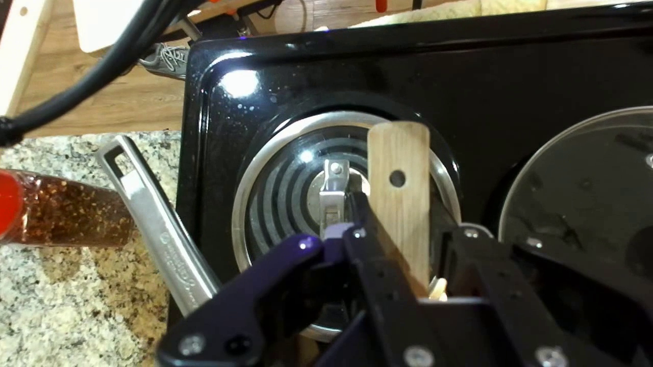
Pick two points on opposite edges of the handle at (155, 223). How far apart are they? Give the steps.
Real size ≈ 2.1 cm
Endpoints: (141, 231), (175, 212)
Apparent size = √((175 - 141)² + (231 - 212)²) = 39 px
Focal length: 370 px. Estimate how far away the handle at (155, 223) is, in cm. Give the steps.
Distance from the camera = focal length × real size / apparent size = 370 × 2.1 / 39 = 19.9 cm
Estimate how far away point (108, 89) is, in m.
1.43
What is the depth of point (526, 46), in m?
0.30
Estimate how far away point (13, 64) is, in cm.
25.4
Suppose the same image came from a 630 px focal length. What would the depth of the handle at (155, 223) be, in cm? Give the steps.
Distance from the camera = focal length × real size / apparent size = 630 × 2.1 / 39 = 33.9 cm
